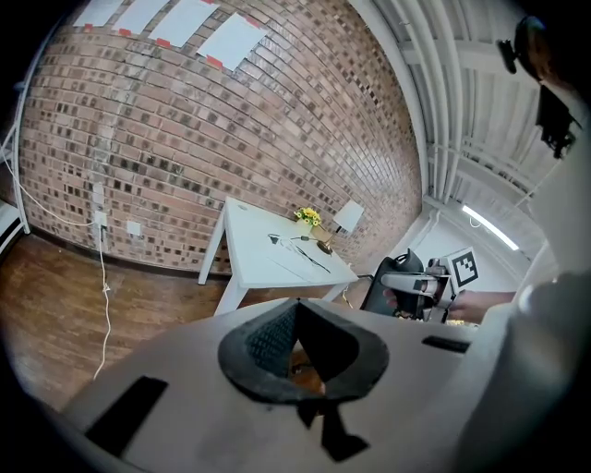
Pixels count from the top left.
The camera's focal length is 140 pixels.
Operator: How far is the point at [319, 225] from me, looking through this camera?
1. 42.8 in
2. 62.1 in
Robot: 1
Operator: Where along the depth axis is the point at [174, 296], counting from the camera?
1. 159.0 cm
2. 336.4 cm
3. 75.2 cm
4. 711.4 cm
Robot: 3
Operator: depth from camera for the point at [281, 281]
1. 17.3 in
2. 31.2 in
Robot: 1
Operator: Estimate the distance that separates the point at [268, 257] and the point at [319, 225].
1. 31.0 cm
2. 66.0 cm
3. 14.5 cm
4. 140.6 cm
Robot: 2
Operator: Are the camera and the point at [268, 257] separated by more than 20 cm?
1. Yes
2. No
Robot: 1
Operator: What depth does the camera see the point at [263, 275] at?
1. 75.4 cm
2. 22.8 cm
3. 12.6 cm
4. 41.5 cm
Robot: 4
